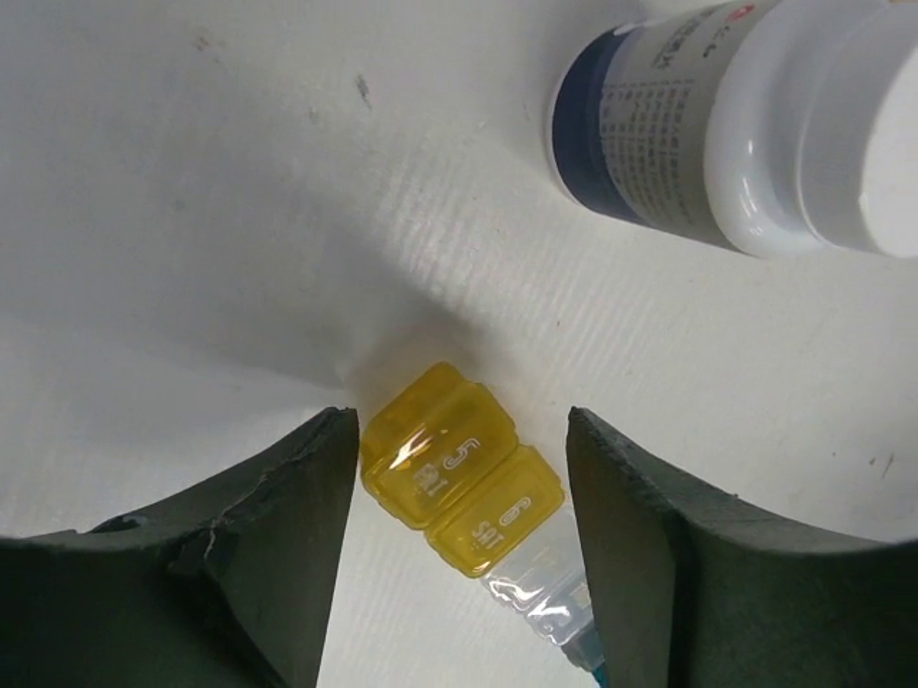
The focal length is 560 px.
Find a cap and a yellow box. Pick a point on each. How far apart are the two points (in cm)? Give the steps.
Cap: pixel (858, 149), depth ~ 8.3 cm
Yellow box: pixel (489, 522), depth ~ 16.3 cm
Gap across the image ~ 9.5 cm
Depth gap = 16.3 - 8.3 = 8.0 cm
Distance = sqrt(gap across the image**2 + depth gap**2) = sqrt(9.5**2 + 8.0**2) = 12.4 cm
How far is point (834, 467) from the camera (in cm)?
27.3
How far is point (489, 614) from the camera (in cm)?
21.5
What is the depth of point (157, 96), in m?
0.12
